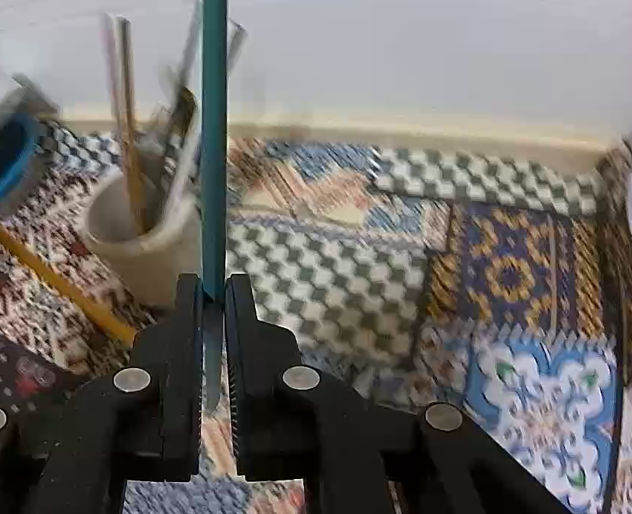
Q1. point (378,364) or point (1,114) nearer to camera
A1. point (378,364)

Q2. Let me know whether point (478,93) is farther from the camera than 65 cm. True or false?
A2. false

Q3. Point (435,100) — depth, in cm?
A3. 38.7 cm

Q4. What's the 3D distance point (435,100) to point (508,214), in cm?
A4. 12.2 cm

